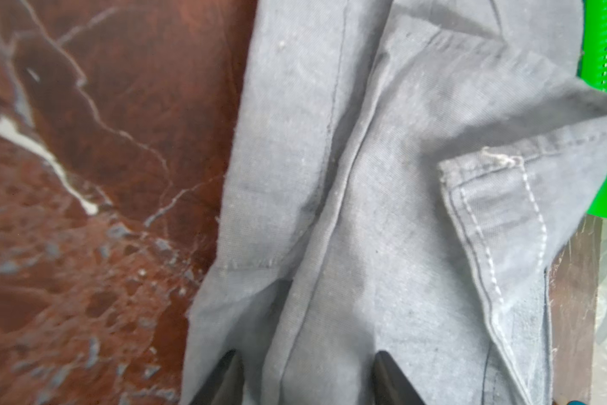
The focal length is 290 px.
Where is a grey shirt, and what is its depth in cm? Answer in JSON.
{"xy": [388, 216], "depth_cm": 9.7}
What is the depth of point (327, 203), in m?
0.092
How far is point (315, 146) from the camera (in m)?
0.092
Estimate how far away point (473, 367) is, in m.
0.122
